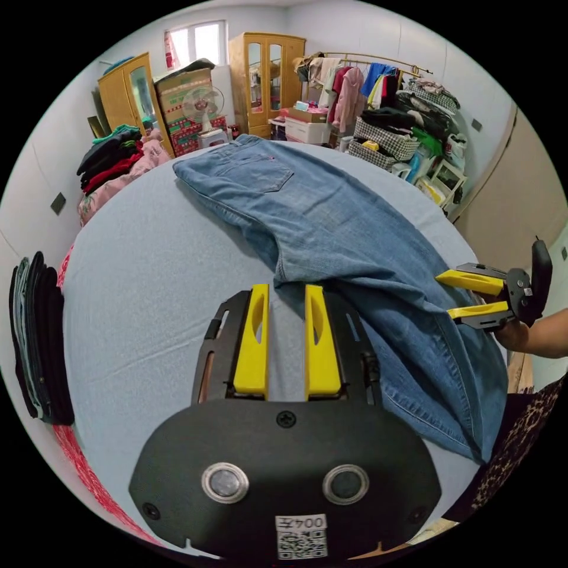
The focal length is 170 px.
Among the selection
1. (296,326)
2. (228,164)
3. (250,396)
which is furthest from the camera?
(228,164)

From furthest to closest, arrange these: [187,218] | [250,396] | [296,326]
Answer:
[187,218] → [296,326] → [250,396]

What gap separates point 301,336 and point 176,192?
0.36 meters

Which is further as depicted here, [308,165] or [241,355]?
[308,165]

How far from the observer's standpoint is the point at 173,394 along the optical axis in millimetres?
141

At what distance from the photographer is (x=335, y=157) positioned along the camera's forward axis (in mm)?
360

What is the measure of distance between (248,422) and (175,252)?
24.2cm

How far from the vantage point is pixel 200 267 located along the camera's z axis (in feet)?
0.66

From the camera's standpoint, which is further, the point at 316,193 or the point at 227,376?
the point at 316,193

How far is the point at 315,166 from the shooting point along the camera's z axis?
30.1 centimetres

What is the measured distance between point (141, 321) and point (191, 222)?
0.17 meters

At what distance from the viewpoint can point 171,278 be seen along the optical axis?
0.20 metres

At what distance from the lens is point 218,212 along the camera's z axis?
0.730ft

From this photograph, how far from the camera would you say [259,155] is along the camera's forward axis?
320 mm

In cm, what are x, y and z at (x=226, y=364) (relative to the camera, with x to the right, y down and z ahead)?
(-2.7, 3.4, 6.8)

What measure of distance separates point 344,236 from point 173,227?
0.870 feet

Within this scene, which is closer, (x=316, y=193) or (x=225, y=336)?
(x=225, y=336)

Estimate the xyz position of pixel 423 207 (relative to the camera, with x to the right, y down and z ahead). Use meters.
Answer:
(0.348, -0.206, 0.307)

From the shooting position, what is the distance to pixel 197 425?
41 mm

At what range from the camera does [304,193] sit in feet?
0.84

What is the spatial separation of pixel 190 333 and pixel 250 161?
361 millimetres

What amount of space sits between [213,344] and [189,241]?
19.8 cm

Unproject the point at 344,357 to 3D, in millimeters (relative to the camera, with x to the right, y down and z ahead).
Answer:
(27, 32, 73)
